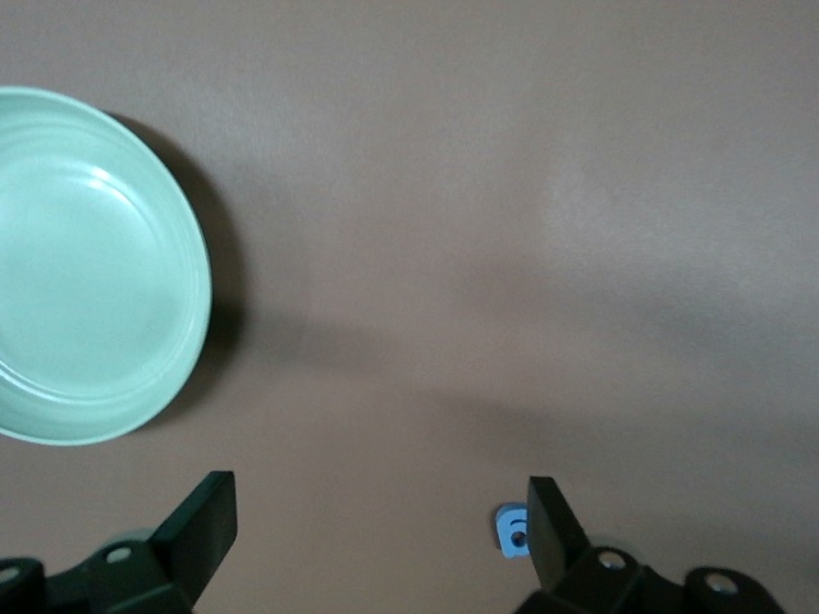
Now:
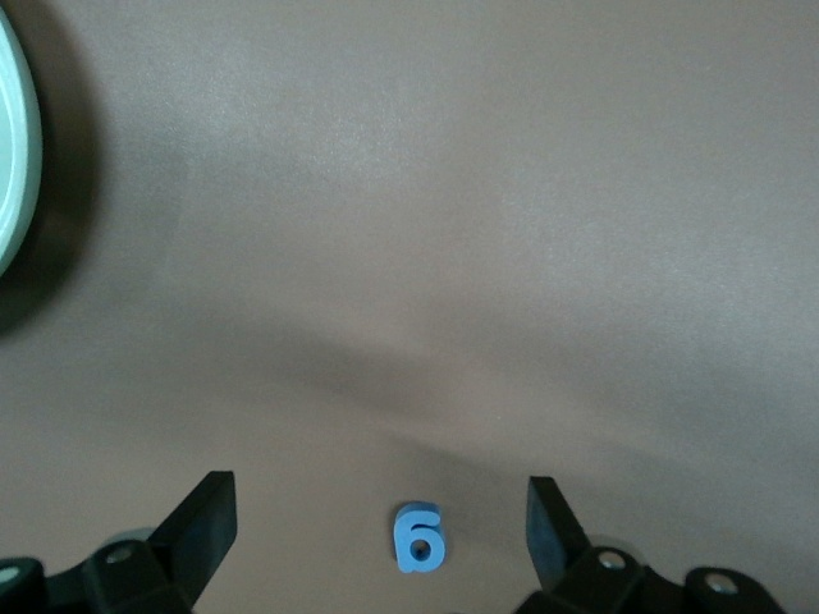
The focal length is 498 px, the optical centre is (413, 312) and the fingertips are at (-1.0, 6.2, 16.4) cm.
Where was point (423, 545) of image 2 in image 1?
[520, 535]
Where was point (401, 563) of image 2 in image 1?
[505, 551]
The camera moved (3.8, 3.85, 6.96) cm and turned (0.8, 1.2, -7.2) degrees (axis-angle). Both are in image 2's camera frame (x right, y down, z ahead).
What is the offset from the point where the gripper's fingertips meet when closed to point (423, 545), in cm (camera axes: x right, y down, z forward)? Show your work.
Same point in image 1: (520, 535)
Lens distortion: small
Without the rotation = (520, 535) rotated by (-0.8, -1.2, 7.2) degrees = (481, 554)
Disparity in x = 481 - 423 = 58 px
Pixels from centre = 481 - 413 = 68 px
Depth = (focal length × move right - pixels from centre × move ahead) / disparity = (498 × 3.8 - 68 × 6.96) / 58 = (1892.4 - 473.28) / 58 = 1419.12 / 58 = 24.5 cm
Right of the camera = (x - centre x) × depth / focal length = (423 - 413) × 24.5 / 498 = 0.5 cm
Down from the camera = (y - centre y) × depth / focal length = (545 - 312) × 24.5 / 498 = 11.5 cm
Offset = (right, down, depth) - fingertips = (0.5, 11.5, 24.5) - (-1.0, 6.2, 16.4) = (1.5, 5.3, 8.1) cm
Between the fingers? no
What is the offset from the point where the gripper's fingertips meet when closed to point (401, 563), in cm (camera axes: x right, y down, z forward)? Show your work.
Same point in image 1: (505, 551)
Lens distortion: small
Without the rotation = (505, 551) rotated by (-0.8, -1.2, 7.2) degrees = (464, 568)
Disparity in x = 464 - 401 = 63 px
Pixels from centre = 464 - 413 = 51 px
Depth = (focal length × move right - pixels from centre × move ahead) / disparity = (498 × 3.8 - 51 × 6.96) / 63 = (1892.4 - 354.96) / 63 = 1537.44 / 63 = 24.4 cm
Right of the camera = (x - centre x) × depth / focal length = (401 - 413) × 24.4 / 498 = -0.6 cm
Down from the camera = (y - centre y) × depth / focal length = (563 - 312) × 24.4 / 498 = 12.3 cm
Offset = (right, down, depth) - fingertips = (-0.6, 12.3, 24.4) - (-1.0, 6.2, 16.4) = (0.4, 6.1, 8.0) cm
Between the fingers? no
